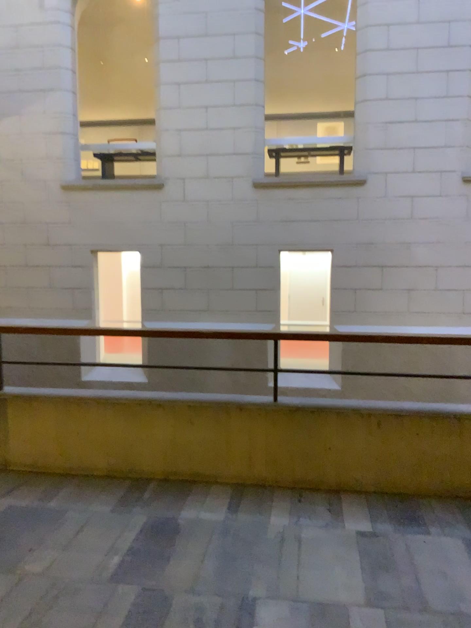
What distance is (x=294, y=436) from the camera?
3.17 m

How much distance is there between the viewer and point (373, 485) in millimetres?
3109

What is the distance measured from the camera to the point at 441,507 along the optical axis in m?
2.88

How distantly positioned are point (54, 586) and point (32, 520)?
630 millimetres

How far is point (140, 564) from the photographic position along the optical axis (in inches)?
92.5

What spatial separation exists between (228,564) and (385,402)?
4.33ft

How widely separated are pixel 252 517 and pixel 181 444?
698 mm

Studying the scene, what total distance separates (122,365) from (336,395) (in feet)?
4.50

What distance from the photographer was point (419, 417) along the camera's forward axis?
3.06 m

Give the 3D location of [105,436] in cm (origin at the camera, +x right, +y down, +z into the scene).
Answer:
(-82, 83, 333)

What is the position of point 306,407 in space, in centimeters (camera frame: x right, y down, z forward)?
(43, 60, 314)

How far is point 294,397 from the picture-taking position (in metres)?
3.17

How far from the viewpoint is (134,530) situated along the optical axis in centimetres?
264

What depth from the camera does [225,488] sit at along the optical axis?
3.13 m

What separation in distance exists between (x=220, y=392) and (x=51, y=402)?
1.11 meters

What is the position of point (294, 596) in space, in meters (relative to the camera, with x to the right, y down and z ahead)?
(0.24, 1.18, 2.13)

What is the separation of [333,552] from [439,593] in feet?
1.58

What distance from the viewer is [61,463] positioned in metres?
3.38
